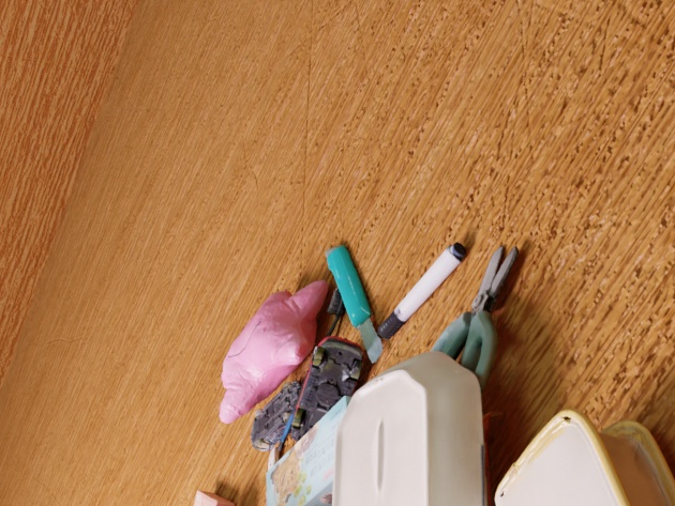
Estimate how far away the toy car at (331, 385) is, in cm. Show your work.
Endpoints: (329, 336), (297, 441)
Real span ≈ 11.1 cm
Span in the image = √((329 - 297)² + (441 - 336)²) = 110 px
Focal length ≈ 980 px
Distance = focal length · real span / span in the image = 980 · 11.1 / 110 = 98.9 cm
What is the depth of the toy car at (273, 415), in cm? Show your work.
Endpoints: (286, 382), (263, 451)
Real span ≈ 8.1 cm
Span in the image = √((286 - 263)² + (451 - 382)²) = 73 px
Distance = focal length · real span / span in the image = 980 · 8.1 / 73 = 108.7 cm
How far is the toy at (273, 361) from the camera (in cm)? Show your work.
Endpoints: (327, 282), (218, 414)
Real span ≈ 19.5 cm
Span in the image = √((327 - 218)² + (414 - 282)²) = 171 px
Distance = focal length · real span / span in the image = 980 · 19.5 / 171 = 111.8 cm
